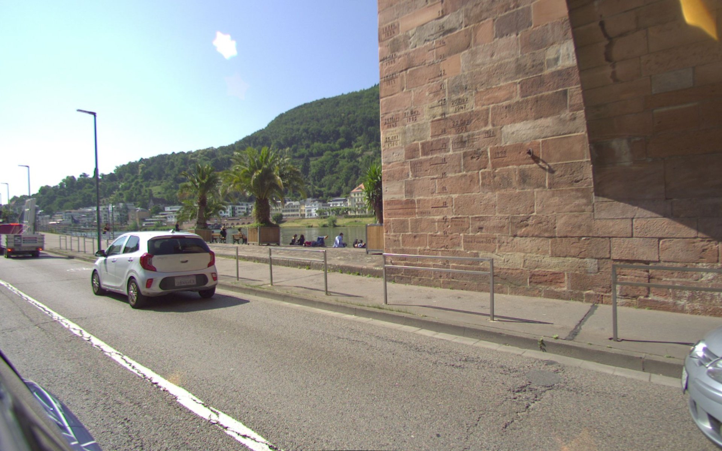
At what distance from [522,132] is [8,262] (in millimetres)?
24739

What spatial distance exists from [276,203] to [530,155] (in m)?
21.9

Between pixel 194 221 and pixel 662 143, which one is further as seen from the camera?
pixel 194 221

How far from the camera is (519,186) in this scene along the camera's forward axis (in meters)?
6.86

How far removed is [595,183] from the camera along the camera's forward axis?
604 centimetres

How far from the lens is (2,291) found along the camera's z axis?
9.73 meters

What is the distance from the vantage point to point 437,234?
802cm

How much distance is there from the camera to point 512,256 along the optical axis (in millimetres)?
6980

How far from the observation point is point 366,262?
1132 centimetres

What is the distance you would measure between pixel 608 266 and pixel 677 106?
7.95 ft

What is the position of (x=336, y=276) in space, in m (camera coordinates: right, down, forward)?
(-0.52, 1.42, 10.42)

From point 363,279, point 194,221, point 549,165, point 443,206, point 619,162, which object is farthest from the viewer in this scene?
point 194,221

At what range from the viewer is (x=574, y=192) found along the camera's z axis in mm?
6288

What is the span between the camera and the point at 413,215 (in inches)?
330

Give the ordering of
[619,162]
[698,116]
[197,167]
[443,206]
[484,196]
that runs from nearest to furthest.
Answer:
[698,116], [619,162], [484,196], [443,206], [197,167]

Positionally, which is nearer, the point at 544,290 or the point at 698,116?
the point at 698,116

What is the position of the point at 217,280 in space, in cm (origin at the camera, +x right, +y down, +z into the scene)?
(-281, 112, 763)

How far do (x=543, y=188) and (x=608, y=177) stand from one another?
38.0 inches

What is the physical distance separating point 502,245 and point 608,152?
7.52 feet

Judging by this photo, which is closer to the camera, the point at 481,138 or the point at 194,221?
the point at 481,138

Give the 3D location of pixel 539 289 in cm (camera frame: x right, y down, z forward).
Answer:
(327, 112, 666)

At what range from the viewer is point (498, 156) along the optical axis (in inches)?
281

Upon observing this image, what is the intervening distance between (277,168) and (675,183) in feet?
58.7
